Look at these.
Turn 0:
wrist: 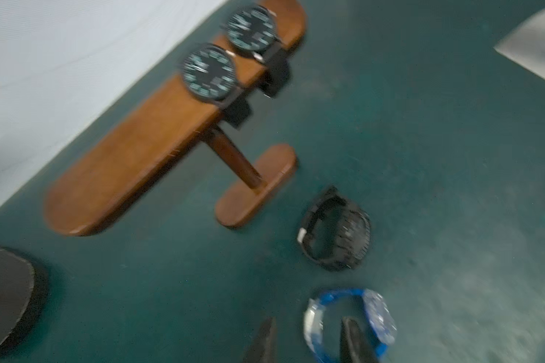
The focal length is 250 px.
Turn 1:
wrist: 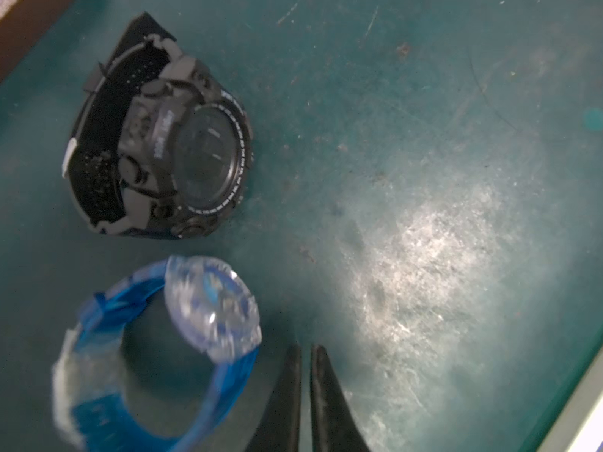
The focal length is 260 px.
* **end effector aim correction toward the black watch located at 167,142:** left 0.040 metres, up 0.073 metres
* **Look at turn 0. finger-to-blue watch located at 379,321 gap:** 0.148 metres
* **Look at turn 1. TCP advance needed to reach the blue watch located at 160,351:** 0.014 metres
